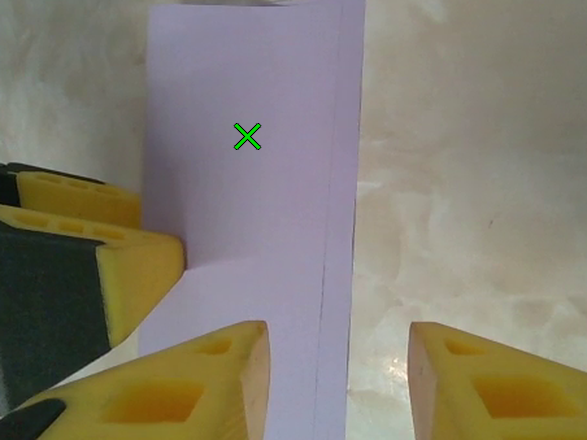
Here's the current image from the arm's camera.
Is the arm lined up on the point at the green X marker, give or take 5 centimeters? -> Yep.
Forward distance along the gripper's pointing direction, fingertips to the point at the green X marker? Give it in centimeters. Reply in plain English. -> For the fingertips to be even with the point at the green X marker, the arm must advance 10.4 centimeters.
